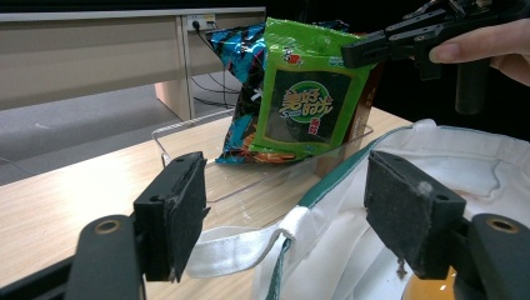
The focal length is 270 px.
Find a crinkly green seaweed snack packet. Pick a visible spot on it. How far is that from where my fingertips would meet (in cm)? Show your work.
Where the fingertips would meet: pixel (288, 168), depth ≈ 11.4 cm
Crinkly green seaweed snack packet: pixel (314, 88), depth ≈ 29.5 cm
Ahead = object depth - fingertip depth = 29.5 - 11.4 = 18.1 cm
Right of the fingertips ≈ 4.4 cm
Down from the fingertips ≈ -7.5 cm
Distance = √(ahead² + right² + down²) = √(18.1² + 4.4² + (-7.5)²) = 20.1 cm
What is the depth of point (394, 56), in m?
0.25
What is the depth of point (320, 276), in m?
0.25
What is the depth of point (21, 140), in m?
1.49
